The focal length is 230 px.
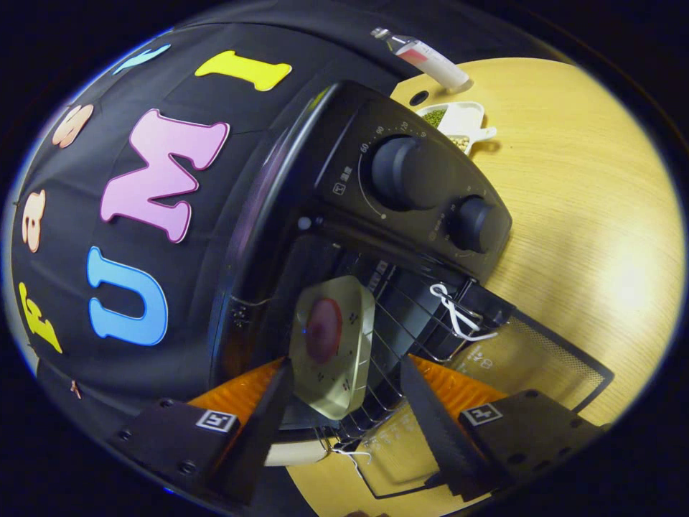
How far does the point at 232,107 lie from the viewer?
1.514 ft

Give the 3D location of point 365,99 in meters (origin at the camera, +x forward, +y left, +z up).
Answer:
(0.075, -0.009, 0.075)

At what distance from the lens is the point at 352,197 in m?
0.090

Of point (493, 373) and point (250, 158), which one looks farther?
point (250, 158)

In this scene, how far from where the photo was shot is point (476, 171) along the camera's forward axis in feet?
0.378

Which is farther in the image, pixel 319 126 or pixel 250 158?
pixel 250 158

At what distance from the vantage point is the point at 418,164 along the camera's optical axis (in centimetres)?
8.3

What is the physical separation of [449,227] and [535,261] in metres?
0.107

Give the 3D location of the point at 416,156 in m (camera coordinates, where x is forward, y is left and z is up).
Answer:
(0.082, -0.028, 0.047)

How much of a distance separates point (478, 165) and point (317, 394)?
33.1 centimetres

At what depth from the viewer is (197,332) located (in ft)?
1.873

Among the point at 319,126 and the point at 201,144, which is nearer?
the point at 319,126

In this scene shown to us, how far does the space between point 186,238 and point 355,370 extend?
1.864ft

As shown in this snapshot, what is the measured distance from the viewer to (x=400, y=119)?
8.4 cm

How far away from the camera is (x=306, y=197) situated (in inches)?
3.25

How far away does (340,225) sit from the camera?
9.4 cm

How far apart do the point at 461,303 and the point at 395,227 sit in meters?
0.093

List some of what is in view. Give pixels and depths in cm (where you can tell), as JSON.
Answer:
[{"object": "black toaster oven", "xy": [393, 209], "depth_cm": 9.9}, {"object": "wire rack", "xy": [395, 337]}, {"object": "wooden worktop", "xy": [593, 215]}]
